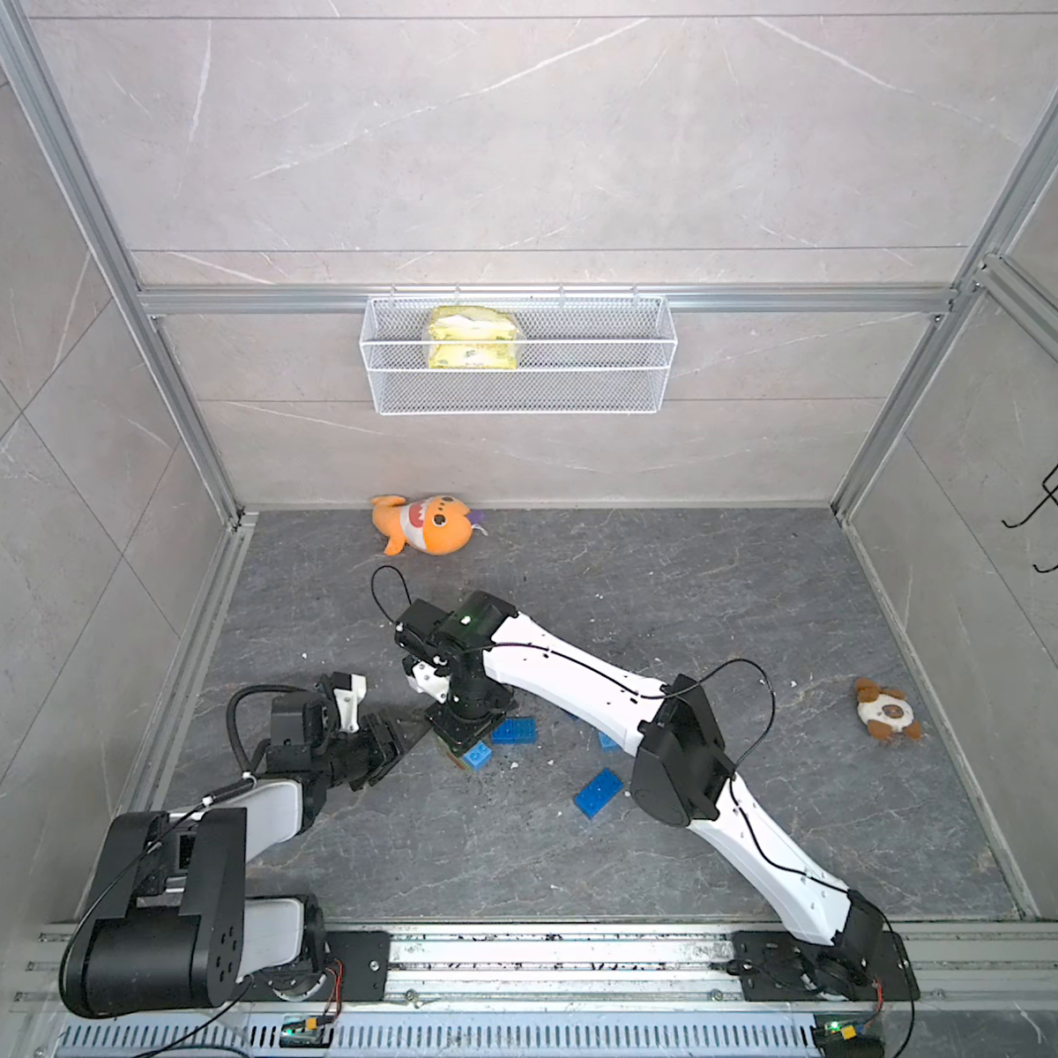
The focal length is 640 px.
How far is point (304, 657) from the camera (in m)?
1.029
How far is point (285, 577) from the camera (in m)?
1.133
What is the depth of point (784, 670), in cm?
101.1
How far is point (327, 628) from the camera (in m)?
1.066
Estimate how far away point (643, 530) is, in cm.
120.4
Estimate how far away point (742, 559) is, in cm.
115.6
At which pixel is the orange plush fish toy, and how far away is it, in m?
(440, 525), 1.084 m
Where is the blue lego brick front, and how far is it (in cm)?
(599, 791), 86.8 cm
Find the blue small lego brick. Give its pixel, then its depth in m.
(515, 730), 0.928 m
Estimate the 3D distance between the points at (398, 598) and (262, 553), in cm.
28.0
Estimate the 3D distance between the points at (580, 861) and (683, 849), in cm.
13.7
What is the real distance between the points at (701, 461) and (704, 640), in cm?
34.9
